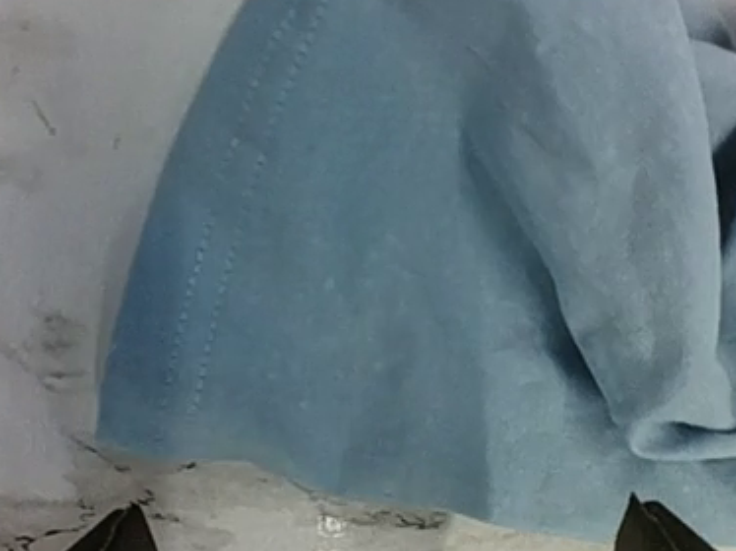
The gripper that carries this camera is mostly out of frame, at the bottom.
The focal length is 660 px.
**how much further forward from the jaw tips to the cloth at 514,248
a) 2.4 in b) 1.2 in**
a) 2.4 in

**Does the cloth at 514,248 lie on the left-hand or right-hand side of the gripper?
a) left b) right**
b) right

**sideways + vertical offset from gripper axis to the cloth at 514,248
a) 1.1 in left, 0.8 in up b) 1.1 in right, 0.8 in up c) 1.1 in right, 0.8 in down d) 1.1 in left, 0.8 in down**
b) 1.1 in right, 0.8 in up

